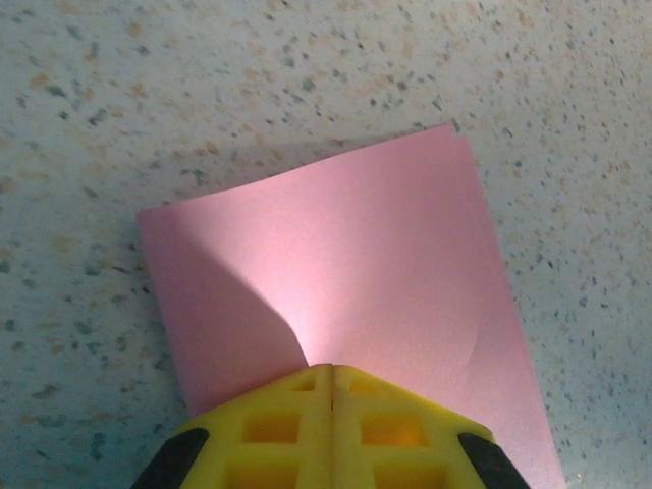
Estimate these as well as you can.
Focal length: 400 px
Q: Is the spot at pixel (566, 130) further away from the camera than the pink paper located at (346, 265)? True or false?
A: true
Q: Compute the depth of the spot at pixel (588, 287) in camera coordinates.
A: 14.0 cm, roughly.
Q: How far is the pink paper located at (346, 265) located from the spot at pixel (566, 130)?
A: Around 10.3 cm.
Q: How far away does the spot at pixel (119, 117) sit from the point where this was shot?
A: 8.1 cm.
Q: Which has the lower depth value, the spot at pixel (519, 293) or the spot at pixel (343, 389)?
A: Looks like the spot at pixel (343, 389).
